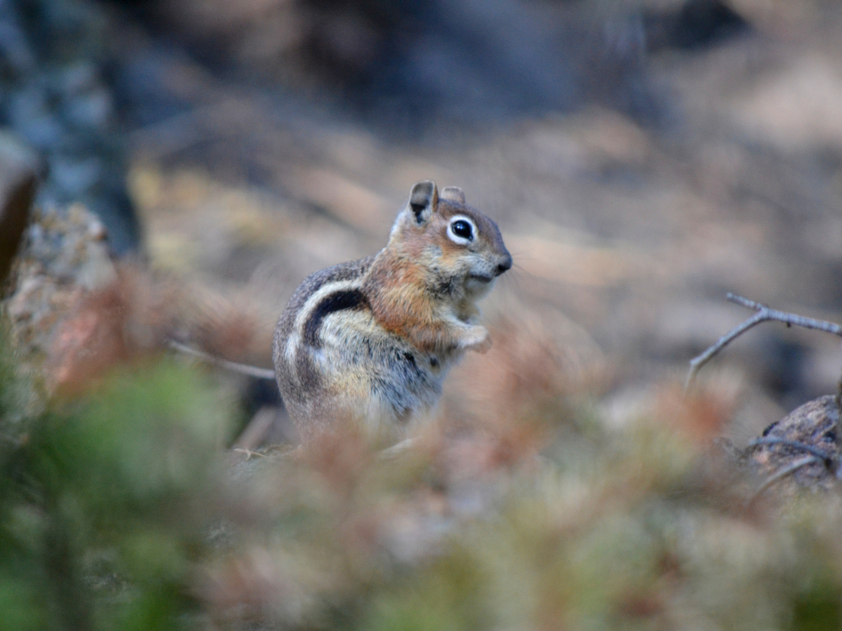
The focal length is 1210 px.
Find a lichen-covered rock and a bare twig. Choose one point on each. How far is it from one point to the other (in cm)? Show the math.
Lichen-covered rock: pixel (820, 435), depth ≈ 65.8 cm
Bare twig: pixel (751, 324), depth ≈ 60.2 cm
Offset in the image plane ≈ 8.0 cm
Depth offset = 65.8 − 60.2 = 5.6 cm
Total distance = √(offset in the image plane² + depth offset²) = √(8.0² + 5.6²) = 9.8 cm
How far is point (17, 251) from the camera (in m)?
0.917
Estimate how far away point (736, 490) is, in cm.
47.6
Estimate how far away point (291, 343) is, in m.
0.780
